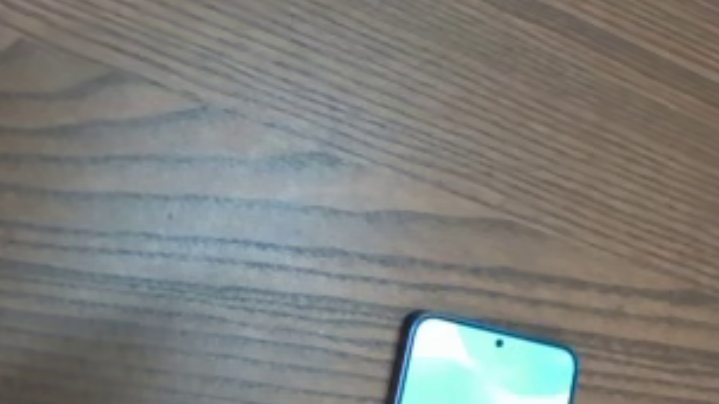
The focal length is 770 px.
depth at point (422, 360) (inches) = 11.4
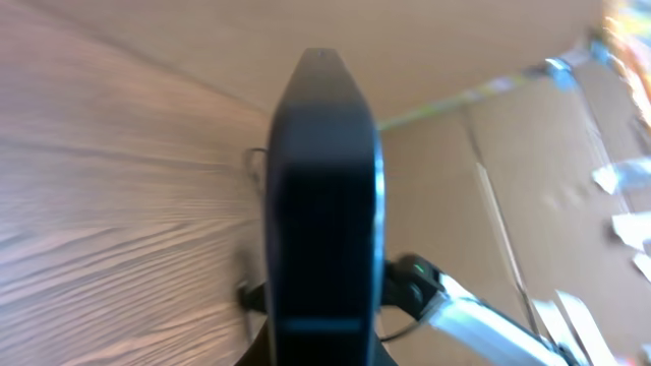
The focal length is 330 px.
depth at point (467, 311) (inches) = 16.7
